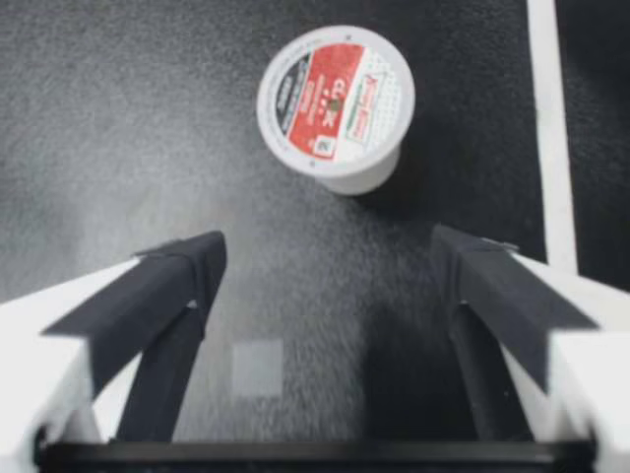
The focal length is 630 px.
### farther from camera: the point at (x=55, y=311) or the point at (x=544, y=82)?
point at (x=544, y=82)

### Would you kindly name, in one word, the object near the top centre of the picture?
Pod

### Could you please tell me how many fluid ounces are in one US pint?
16 fluid ounces

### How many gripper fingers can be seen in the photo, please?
Two gripper fingers

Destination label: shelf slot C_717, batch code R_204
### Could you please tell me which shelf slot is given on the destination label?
Shelf slot C_717

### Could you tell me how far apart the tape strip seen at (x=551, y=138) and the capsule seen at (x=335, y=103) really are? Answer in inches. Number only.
3.1

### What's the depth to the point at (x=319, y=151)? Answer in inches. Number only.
7.8

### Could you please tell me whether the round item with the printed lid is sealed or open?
Sealed

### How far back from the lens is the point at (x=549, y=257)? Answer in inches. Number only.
8.3

